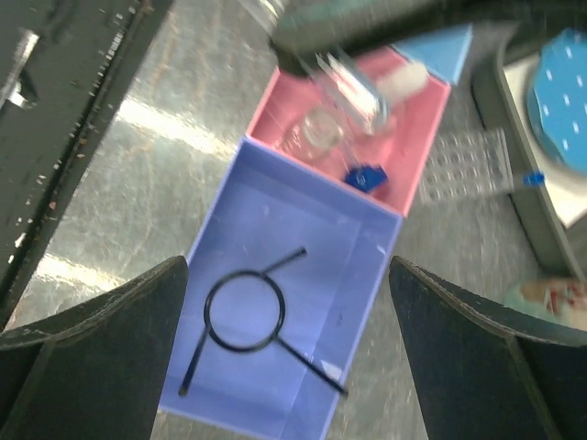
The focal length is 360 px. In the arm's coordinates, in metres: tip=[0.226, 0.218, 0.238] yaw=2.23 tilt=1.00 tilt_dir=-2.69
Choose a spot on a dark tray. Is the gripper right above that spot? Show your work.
Dark tray: pixel (559, 247)
Going straight down, the gripper lands at: (221, 263)
Offset right in the picture ≈ 0.385 m
Offset up in the picture ≈ 0.015 m
Picture right, in the arm's axes = (cos(yaw), sin(yaw)) = (cos(2.23), sin(2.23)) = (-0.612, 0.790)
Picture up, in the arm's axes = (-sin(yaw), cos(yaw)) = (-0.790, -0.612)
Move = offset right × picture right + offset up × picture up = 0.385 × (-0.612, 0.790) + 0.015 × (-0.790, -0.612) = (-0.247, 0.295) m
New position = tip + move = (0.226, 0.218) + (-0.247, 0.295) = (-0.021, 0.513) m
Length of the move = √((-0.247)² + 0.295²) = 0.385 m
Lined up (within 0.02 m)? 0.385 ≥ 0.02, so no
